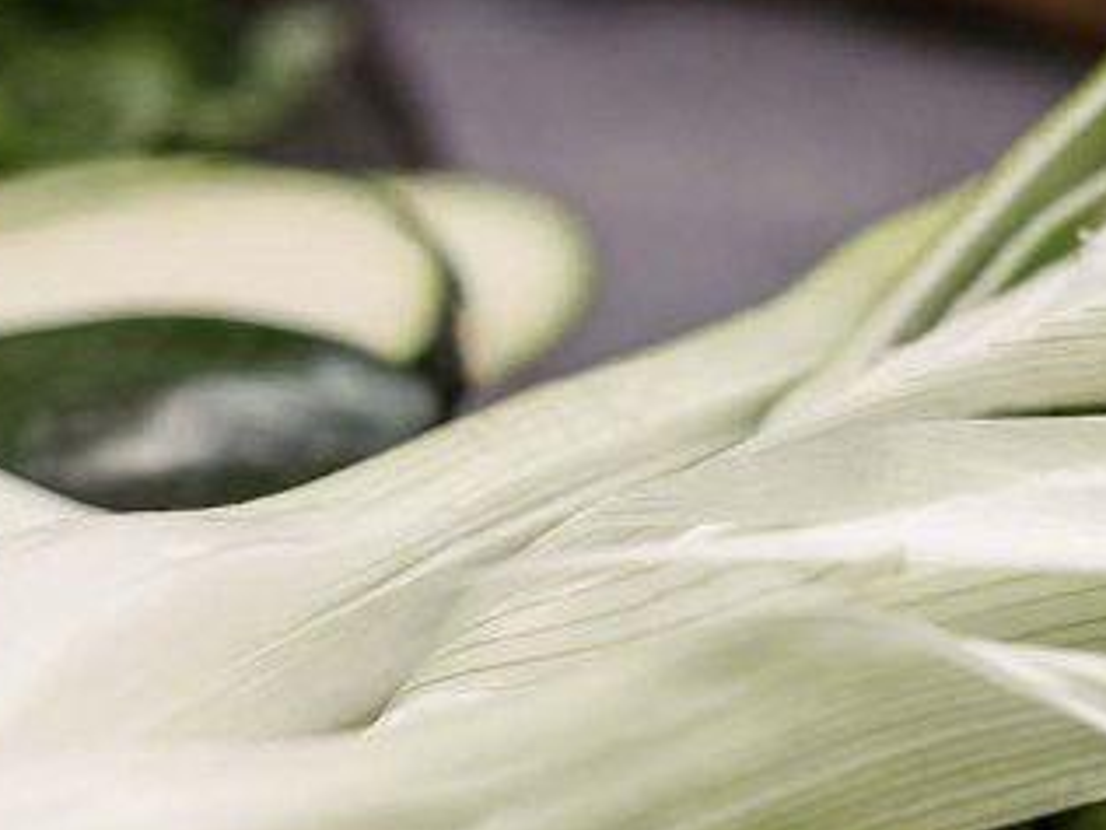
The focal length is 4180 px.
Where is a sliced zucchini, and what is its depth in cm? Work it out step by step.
Location: (505, 267)
Opposite edges: (456, 176), (547, 351)
Size in the image = √((547 - 456)² + (351 - 176)²) = 197 px
Physical size ≈ 3.2 cm
Depth = focal length × physical size / size in the image = 4180 × 3.2 / 197 = 67.9 cm
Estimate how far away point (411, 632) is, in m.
0.419
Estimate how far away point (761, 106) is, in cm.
82.3
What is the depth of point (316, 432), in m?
0.560
